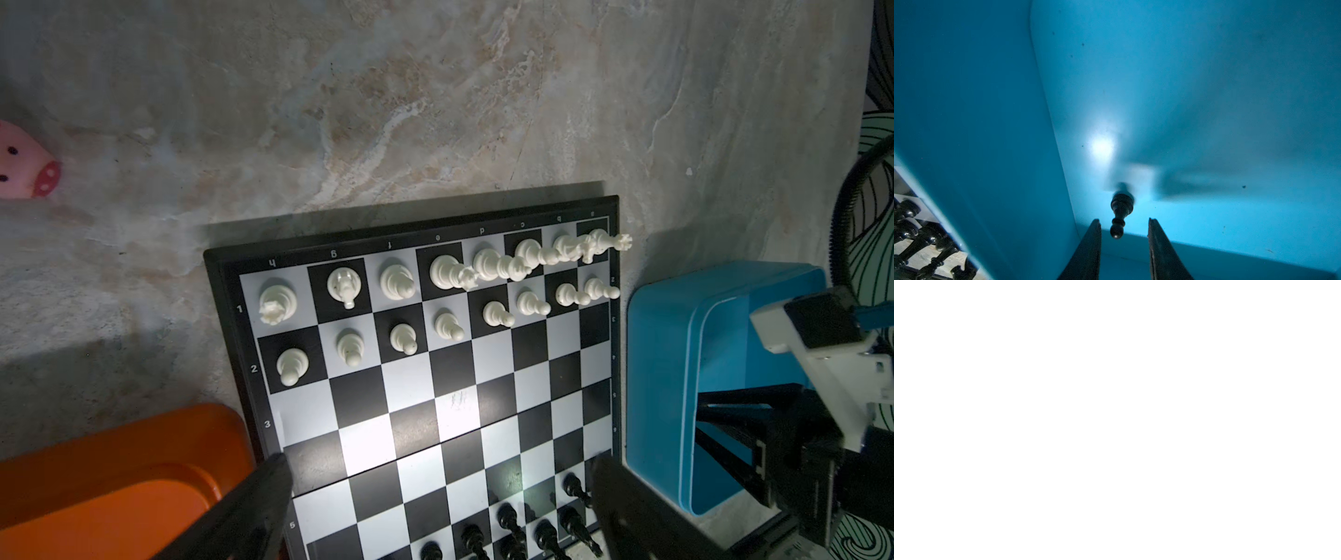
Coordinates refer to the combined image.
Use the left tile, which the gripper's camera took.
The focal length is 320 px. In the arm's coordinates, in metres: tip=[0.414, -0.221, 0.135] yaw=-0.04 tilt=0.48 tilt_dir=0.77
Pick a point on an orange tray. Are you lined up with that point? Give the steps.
Orange tray: at (121, 484)
Spot straight below the gripper: (378, 354)
Offset right in the image ≈ -0.109 m
Offset up in the image ≈ -0.025 m
Image right, in the arm's axes = (cos(yaw), sin(yaw)) = (cos(-0.04), sin(-0.04)) = (0.999, -0.040)
Image up, in the arm's axes = (-sin(yaw), cos(yaw)) = (0.040, 0.999)
Move = offset right × image right + offset up × image up = -0.109 × (0.999, -0.040) + (-0.025) × (0.040, 0.999) = (-0.110, -0.021) m
Target = tip + move = (0.414, -0.221) + (-0.110, -0.021) = (0.304, -0.242) m
Length of the move = √((-0.110)² + (-0.021)²) = 0.112 m
Lined up (within 0.02 m)? 0.112 ≥ 0.02, so no
